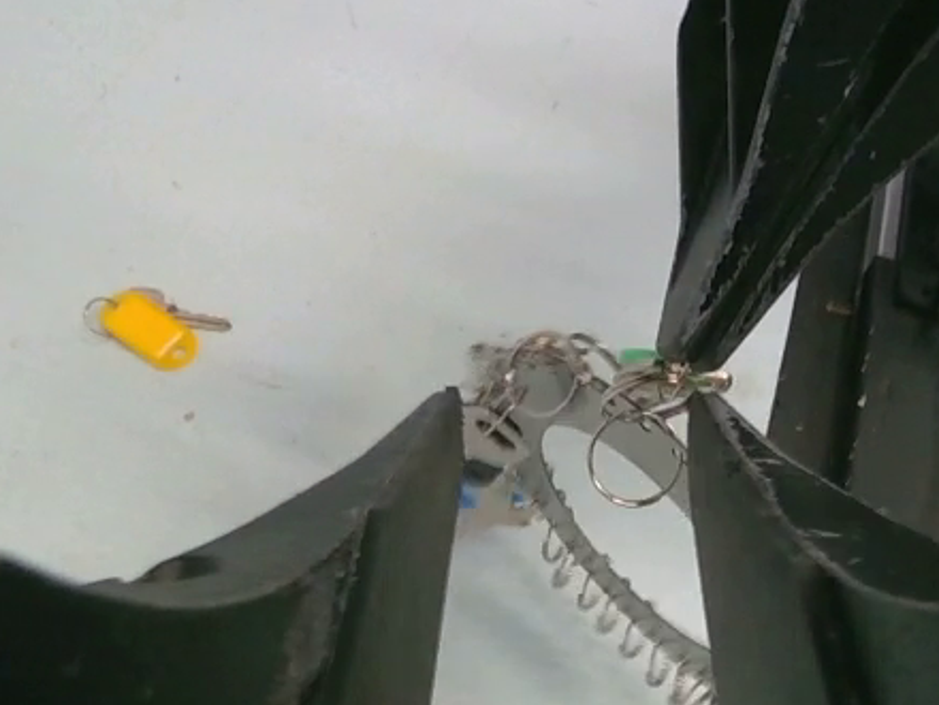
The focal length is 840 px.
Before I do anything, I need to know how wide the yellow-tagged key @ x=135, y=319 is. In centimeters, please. 2.4 cm
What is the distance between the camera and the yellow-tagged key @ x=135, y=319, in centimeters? 37.5 cm
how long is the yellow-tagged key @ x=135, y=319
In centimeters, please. 4.7 cm
